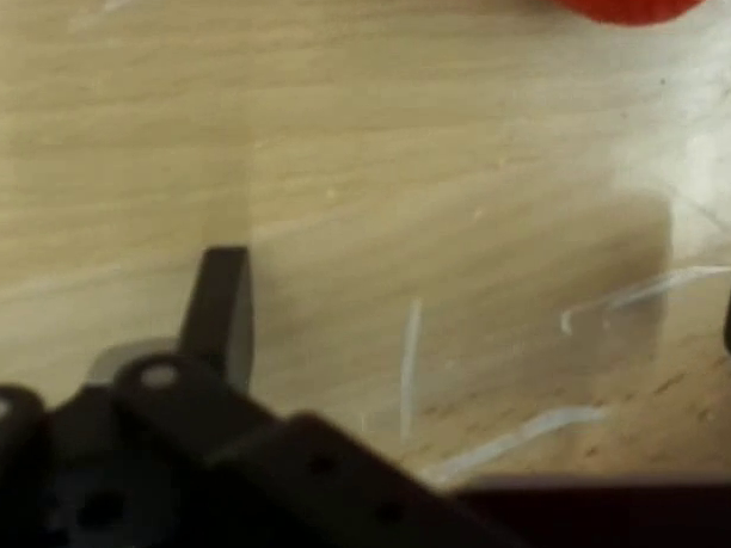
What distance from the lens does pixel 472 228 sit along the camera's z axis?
162 mm

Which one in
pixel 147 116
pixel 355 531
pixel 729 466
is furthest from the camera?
pixel 729 466

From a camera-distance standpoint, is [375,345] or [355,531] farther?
[375,345]

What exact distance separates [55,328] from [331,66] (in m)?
0.068

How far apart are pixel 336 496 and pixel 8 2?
10.4 centimetres

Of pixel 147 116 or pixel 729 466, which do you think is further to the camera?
pixel 729 466

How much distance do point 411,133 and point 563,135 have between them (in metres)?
0.028

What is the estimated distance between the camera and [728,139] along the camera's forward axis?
0.541ft

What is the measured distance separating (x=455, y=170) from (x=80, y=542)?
89 mm

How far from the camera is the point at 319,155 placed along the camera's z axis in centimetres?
15.5

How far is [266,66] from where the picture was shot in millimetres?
150

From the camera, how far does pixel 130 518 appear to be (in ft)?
0.357

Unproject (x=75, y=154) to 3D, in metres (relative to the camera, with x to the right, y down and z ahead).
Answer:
(-0.050, -0.021, 0.150)

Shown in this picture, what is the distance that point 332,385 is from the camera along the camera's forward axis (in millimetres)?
166

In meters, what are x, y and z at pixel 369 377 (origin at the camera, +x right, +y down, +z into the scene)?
(0.001, 0.020, 0.167)

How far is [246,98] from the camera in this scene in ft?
0.496

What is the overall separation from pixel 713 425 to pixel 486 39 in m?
0.092

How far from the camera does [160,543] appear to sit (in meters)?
0.112

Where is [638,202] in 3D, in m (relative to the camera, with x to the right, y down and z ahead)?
(0.052, -0.014, 0.166)

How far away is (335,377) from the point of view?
16.6cm

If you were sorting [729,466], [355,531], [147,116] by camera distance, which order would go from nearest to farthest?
[355,531] < [147,116] < [729,466]

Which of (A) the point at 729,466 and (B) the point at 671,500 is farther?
(A) the point at 729,466

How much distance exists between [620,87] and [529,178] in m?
0.023
